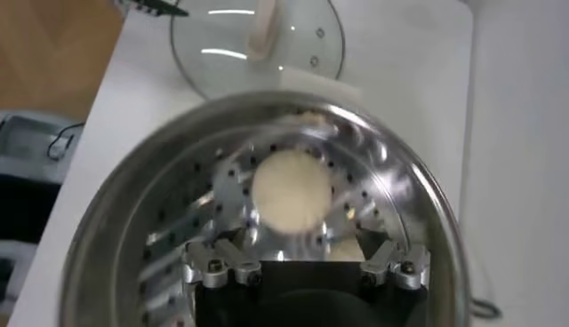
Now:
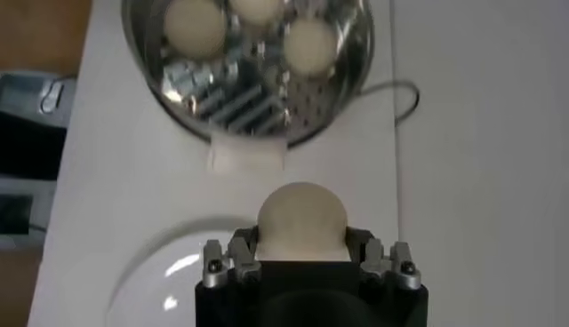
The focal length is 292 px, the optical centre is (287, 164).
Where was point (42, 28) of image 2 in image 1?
[70, 58]
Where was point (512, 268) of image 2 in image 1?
out of view
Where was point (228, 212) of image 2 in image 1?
out of view
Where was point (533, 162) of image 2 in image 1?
out of view
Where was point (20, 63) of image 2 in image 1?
[42, 92]
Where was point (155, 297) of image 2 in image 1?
out of view
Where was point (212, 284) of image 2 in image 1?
on the gripper
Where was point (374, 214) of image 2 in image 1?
out of view
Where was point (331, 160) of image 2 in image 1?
out of view
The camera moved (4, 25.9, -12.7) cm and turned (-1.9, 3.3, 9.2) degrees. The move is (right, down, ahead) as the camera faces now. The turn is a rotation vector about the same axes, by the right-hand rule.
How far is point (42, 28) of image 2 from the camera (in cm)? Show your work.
Match in image 1: (70, 58)
Lens distortion: small
Without the rotation = (70, 58) rotated by (1.9, -3.3, -9.2) degrees = (24, 81)
Shift in y = 81 − 28 = 53 px
Pixels from centre = 81 − 164 = -83 px
Depth = (focal length × move down − pixels from centre × move ahead) / shift = (292 × 25.9 − (-83) × (-12.7)) / 53 = (7562.8 − 1054.1) / 53 = 6508.7 / 53 = 122.8 cm
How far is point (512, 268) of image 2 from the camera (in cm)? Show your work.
Match in image 1: out of view, so can't triangulate
Estimated depth ≈ 57.5 cm
